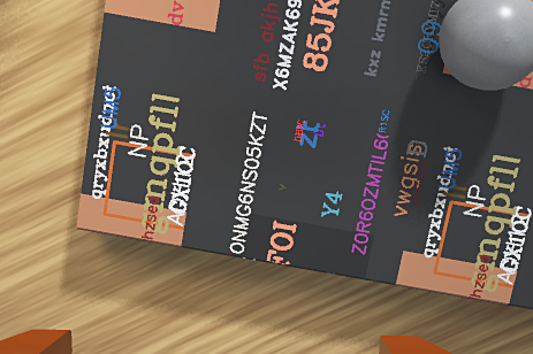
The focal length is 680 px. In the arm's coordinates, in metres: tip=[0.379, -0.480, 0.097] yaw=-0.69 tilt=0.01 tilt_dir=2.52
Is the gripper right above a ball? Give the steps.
Ball: pixel (492, 38)
Where the gripper would land: (255, 202)
Offset right in the picture ≈ 0.070 m
Offset up in the picture ≈ 0.058 m
Picture right, in the arm's axes = (cos(yaw), sin(yaw)) = (cos(-0.69), sin(-0.69)) = (0.771, -0.637)
Picture up, in the arm's axes = (-sin(yaw), cos(yaw)) = (0.637, 0.771)
Move = offset right × picture right + offset up × picture up = 0.070 × (0.771, -0.637) + 0.058 × (0.637, 0.771) = (0.091, 0.000) m
Goal = tip + move = (0.379, -0.480) + (0.091, 0.000) = (0.470, -0.480) m
Distance to move = √(0.091² + 0.000²) = 0.091 m
Lined up (within 0.02 m)? 0.091 ≥ 0.02, so no
